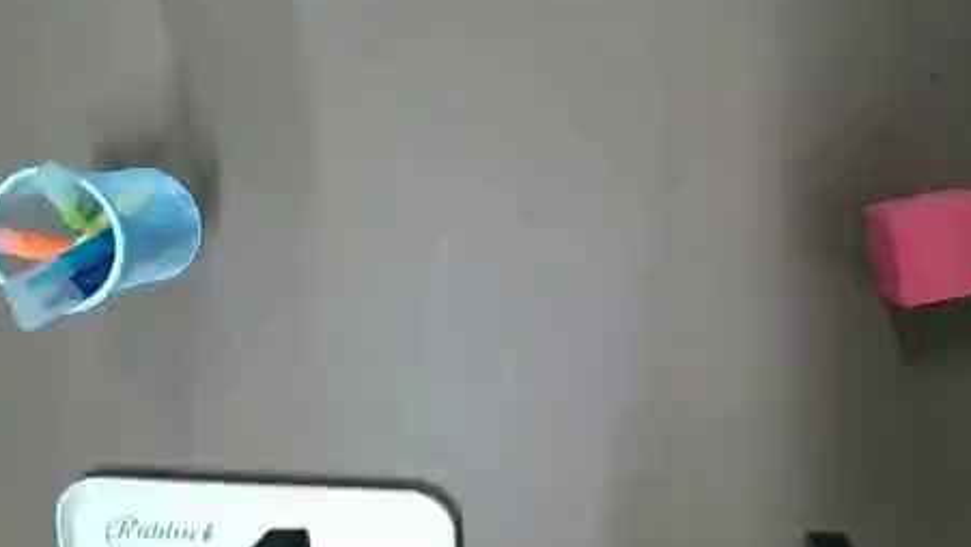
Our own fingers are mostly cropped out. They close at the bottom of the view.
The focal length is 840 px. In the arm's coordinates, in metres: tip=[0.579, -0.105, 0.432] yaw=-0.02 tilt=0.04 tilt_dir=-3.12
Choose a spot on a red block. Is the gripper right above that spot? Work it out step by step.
Red block: at (935, 253)
Spot straight below the gripper: (628, 267)
Gap right in the picture ~ 0.192 m
Gap up in the picture ~ 0.016 m
Picture right, in the arm's axes = (cos(yaw), sin(yaw)) = (cos(-0.02), sin(-0.02)) = (1.000, -0.020)
Picture up, in the arm's axes = (-sin(yaw), cos(yaw)) = (0.020, 1.000)
Move = gap right * picture right + gap up * picture up = 0.192 * (1.000, -0.020) + 0.016 * (0.020, 1.000) = (0.192, 0.012) m
New position = tip + move = (0.579, -0.105) + (0.192, 0.012) = (0.771, -0.093) m
Distance to move = sqrt(0.192**2 + 0.012**2) = 0.192 m
Lined up (within 0.02 m)? 0.192 >= 0.02, so no
